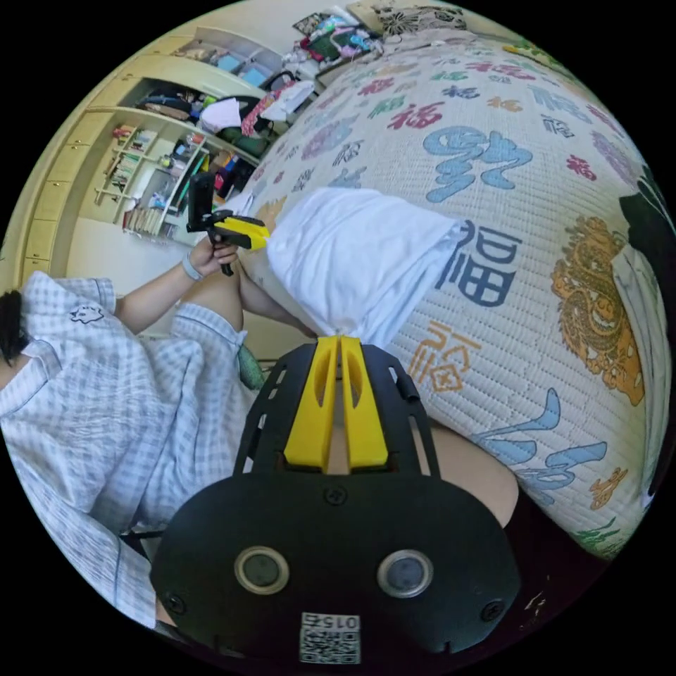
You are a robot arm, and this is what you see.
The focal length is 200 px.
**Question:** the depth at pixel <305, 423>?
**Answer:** roughly 0.070 m

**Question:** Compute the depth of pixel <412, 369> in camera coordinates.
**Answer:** roughly 0.225 m

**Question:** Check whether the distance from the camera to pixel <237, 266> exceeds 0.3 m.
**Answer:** yep

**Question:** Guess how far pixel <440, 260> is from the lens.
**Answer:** roughly 0.206 m

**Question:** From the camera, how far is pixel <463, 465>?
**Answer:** roughly 0.164 m

